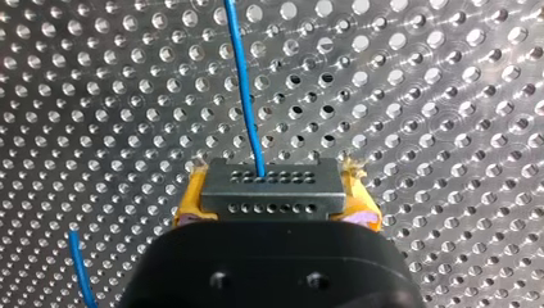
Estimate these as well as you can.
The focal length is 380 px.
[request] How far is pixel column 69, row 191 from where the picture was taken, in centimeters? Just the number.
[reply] 31.7
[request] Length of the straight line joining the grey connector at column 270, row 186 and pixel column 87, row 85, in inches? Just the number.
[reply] 8.0
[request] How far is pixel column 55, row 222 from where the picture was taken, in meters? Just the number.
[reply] 0.337
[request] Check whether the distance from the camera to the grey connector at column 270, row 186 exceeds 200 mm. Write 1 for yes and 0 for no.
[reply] 0
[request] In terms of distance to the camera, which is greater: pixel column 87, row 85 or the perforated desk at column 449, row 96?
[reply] pixel column 87, row 85
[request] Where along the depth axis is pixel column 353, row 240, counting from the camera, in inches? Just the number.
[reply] 3.2
